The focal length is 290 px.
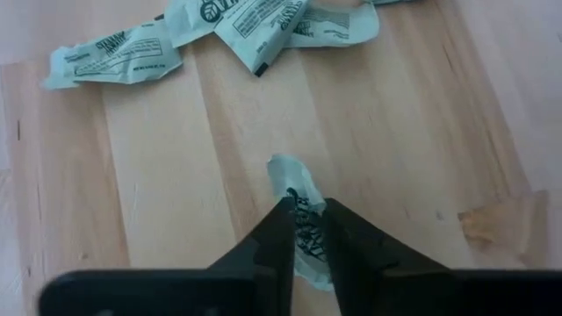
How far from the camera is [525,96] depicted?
0.408ft

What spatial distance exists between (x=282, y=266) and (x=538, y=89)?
0.14 metres

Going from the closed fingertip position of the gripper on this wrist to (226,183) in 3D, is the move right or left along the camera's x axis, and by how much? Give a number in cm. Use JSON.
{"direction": "left", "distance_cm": 3.4}

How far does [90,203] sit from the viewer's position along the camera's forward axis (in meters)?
0.12

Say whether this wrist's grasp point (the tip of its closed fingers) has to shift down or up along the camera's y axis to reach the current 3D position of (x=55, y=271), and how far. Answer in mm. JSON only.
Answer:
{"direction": "down", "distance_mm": 26}

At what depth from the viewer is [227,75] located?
12.6cm

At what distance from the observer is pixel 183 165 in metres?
0.12

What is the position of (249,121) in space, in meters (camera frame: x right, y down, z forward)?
(-0.014, -0.017, 0.123)

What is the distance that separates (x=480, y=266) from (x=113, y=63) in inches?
6.84

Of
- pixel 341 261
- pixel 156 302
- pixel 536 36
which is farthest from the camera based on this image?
pixel 536 36

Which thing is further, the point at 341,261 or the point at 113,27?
the point at 113,27

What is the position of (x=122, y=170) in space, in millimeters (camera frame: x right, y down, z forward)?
(-68, 4, 120)

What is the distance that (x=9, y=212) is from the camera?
11.7cm

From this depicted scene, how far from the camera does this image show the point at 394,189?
4.65 inches

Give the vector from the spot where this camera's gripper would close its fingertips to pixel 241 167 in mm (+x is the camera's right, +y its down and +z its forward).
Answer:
(-28, -16, 10)

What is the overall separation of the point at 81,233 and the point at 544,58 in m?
0.21

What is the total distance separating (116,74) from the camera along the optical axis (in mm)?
120

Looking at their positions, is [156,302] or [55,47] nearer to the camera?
[156,302]

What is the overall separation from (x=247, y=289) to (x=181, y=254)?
9.0 cm

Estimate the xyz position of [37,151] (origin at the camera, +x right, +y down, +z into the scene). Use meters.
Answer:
(-0.106, -0.004, 0.121)

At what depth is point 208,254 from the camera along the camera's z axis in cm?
11.4

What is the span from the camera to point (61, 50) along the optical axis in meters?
0.13

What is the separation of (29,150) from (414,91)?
0.557 ft

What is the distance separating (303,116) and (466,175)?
73 millimetres

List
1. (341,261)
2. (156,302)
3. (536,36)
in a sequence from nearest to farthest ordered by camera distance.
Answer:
1. (156,302)
2. (341,261)
3. (536,36)

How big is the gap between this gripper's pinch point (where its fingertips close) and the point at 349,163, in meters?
0.03
